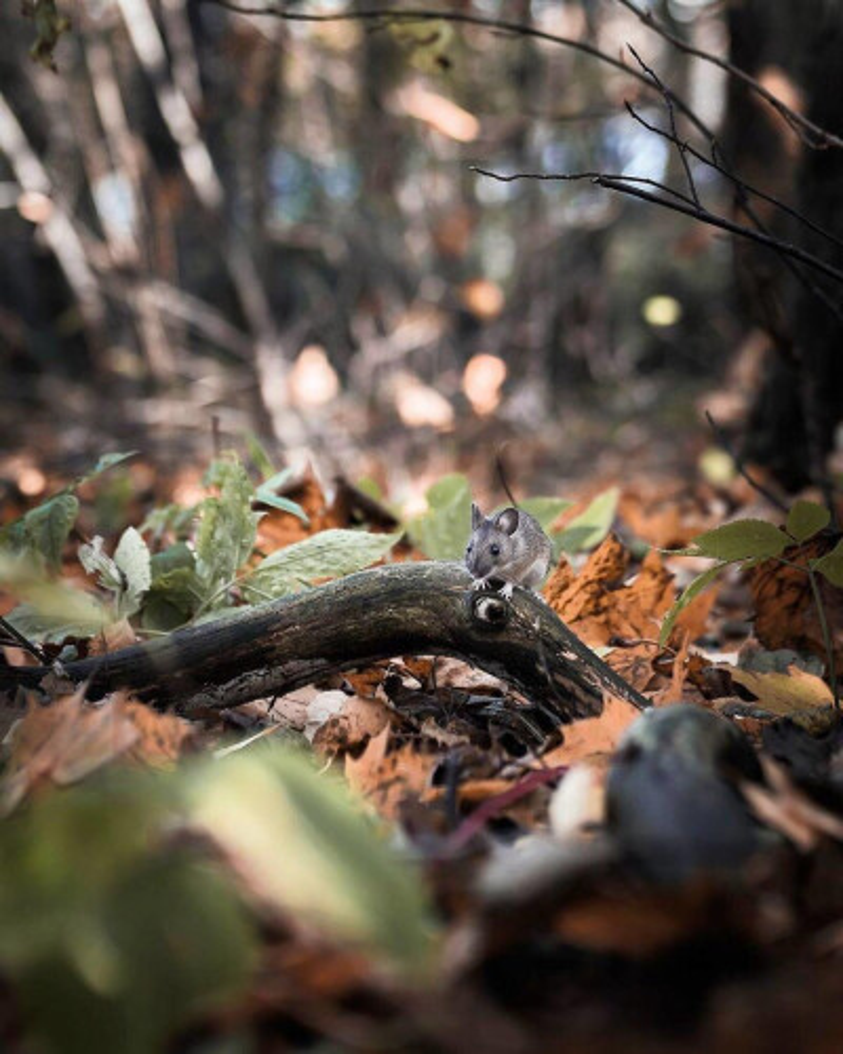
From end to end, how long is the green leaf at pixel (315, 854)? [cm]
Answer: The true length of the green leaf at pixel (315, 854), not its pixel size, is 9.9 centimetres.
Which is the more faraway one, the mouse at pixel (506, 551) or the green leaf at pixel (315, 854)?
Answer: Between the mouse at pixel (506, 551) and the green leaf at pixel (315, 854), the object deeper in the scene is the mouse.
the green leaf at pixel (315, 854) broader than 3 centimetres
True or false?
Answer: True
